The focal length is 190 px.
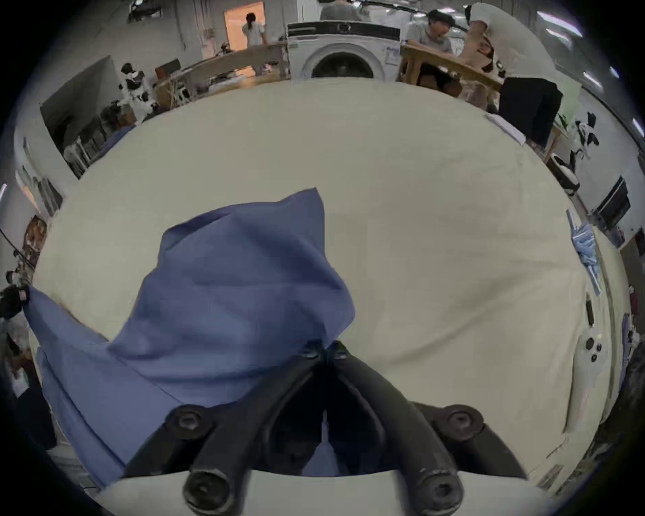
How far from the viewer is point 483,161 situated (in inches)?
8.55

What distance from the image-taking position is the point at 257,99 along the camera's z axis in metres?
0.368

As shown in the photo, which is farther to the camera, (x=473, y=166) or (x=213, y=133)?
(x=213, y=133)

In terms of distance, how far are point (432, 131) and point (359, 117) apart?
0.130 meters

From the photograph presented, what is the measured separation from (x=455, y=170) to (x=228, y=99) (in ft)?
2.070

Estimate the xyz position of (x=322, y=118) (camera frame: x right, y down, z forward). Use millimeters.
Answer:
(-1, -227, 264)

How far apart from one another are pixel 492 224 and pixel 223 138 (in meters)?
0.402

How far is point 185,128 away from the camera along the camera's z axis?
322 mm

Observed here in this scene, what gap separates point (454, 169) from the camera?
198mm

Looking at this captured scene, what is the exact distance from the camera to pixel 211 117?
33.1cm

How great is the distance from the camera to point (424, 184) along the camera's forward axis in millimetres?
183

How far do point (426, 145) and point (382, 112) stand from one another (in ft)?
0.417

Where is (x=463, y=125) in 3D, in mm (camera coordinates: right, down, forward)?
(319, -301, 293)

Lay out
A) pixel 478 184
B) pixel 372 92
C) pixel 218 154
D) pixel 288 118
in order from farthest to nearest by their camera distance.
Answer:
pixel 372 92 > pixel 288 118 > pixel 218 154 > pixel 478 184

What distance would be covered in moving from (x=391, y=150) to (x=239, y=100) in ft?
1.548

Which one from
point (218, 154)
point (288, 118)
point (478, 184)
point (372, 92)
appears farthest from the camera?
point (372, 92)

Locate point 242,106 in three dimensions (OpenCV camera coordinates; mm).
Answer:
(-191, -357, 343)

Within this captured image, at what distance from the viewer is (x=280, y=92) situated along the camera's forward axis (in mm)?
388

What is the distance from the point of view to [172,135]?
31.6 cm

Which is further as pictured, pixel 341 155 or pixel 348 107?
pixel 348 107

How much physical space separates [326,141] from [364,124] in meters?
0.089

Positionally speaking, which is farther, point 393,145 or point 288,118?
point 288,118

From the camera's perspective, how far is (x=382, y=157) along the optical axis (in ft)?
0.669
